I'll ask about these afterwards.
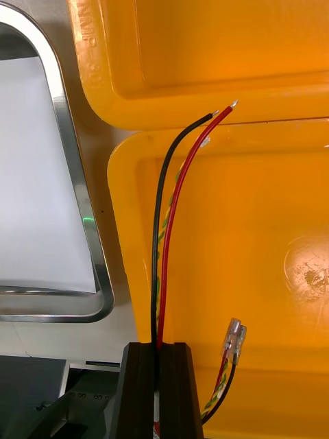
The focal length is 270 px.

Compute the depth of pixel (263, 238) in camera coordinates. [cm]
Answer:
23.6 cm.
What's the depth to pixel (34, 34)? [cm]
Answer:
15.8 cm.
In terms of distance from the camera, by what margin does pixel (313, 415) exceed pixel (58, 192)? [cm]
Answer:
3.6 cm.
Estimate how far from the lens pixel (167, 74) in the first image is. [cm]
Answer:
18.7 cm.
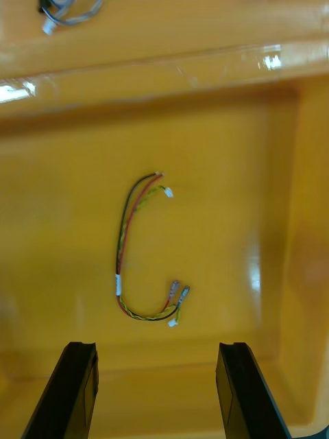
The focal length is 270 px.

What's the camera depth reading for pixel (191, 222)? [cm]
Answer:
22.7 cm.
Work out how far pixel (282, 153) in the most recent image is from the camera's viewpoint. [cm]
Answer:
20.5 cm.
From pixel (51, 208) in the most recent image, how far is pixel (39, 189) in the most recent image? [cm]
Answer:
1.8 cm.
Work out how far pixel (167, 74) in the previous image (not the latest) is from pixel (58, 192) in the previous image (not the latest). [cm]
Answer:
13.1 cm.
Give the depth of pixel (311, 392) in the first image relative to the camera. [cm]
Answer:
29.0 cm.
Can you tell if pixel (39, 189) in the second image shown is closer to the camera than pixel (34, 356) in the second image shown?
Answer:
Yes.
